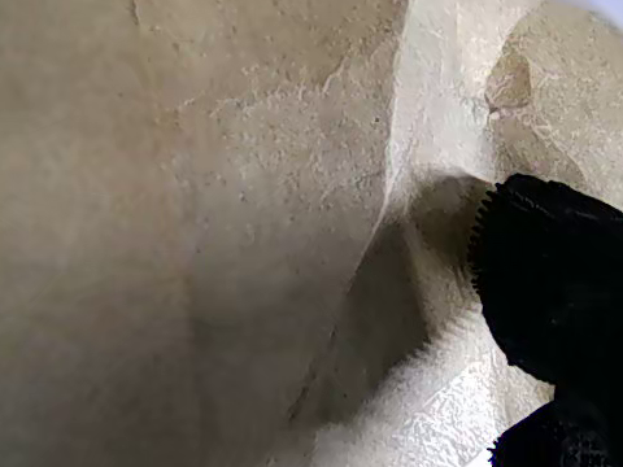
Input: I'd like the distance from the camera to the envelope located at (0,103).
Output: 3 in
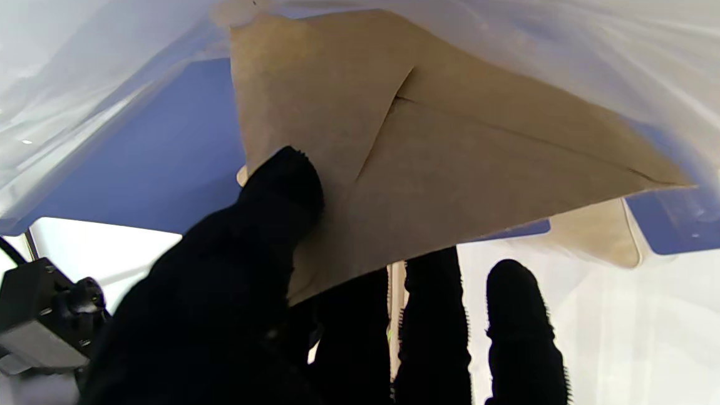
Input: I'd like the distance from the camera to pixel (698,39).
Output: 11 in
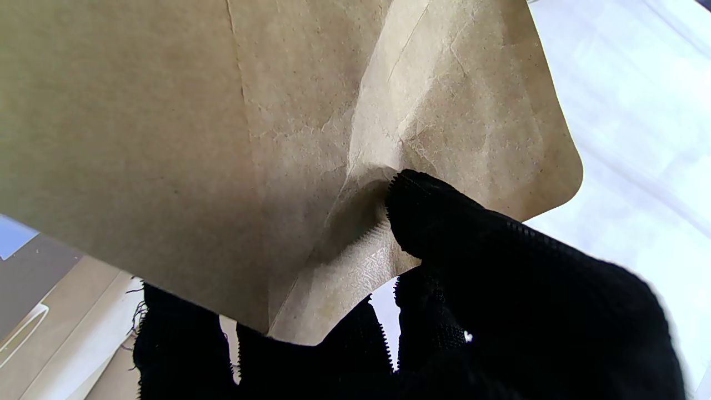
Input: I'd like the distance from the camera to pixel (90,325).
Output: 18 in
